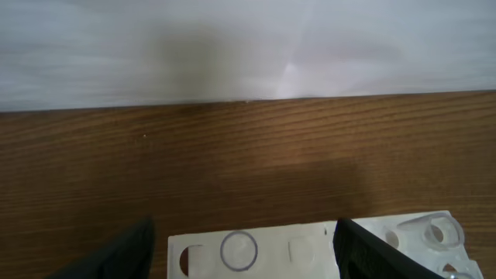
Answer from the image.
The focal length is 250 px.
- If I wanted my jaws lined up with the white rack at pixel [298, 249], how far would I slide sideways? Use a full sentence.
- Taken left-right from the claw, the white rack at pixel [298, 249] is located 31 millimetres to the right.
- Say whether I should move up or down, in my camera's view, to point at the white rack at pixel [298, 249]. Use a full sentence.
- Per the wrist feed, pointing the jaws at the white rack at pixel [298, 249] needs a move down.
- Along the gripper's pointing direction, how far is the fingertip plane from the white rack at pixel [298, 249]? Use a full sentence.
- The white rack at pixel [298, 249] lies ahead of the gripper tips, along the gripper axis, by 33 millimetres.
